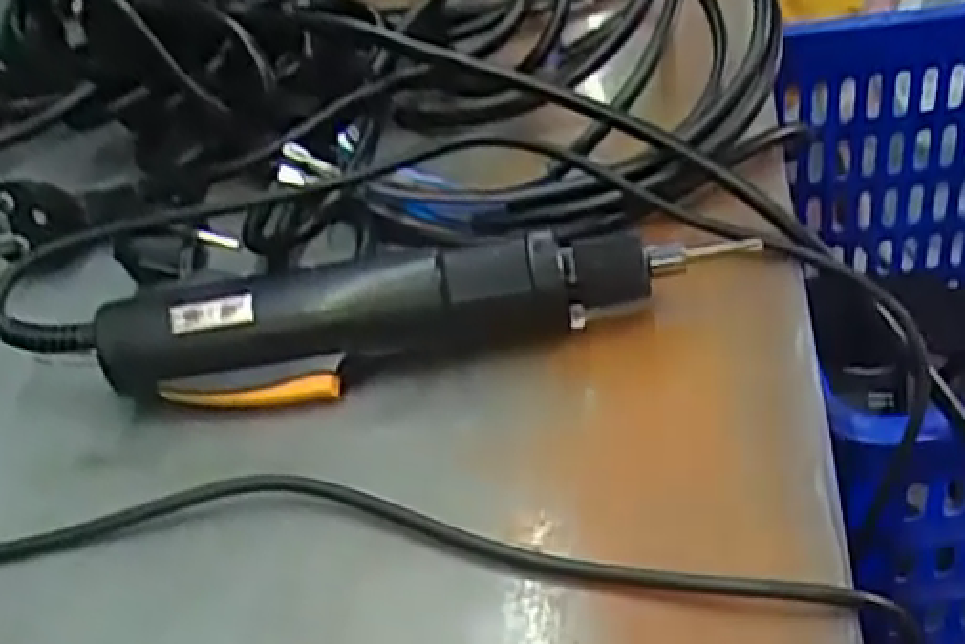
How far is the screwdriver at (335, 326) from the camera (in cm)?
42.6
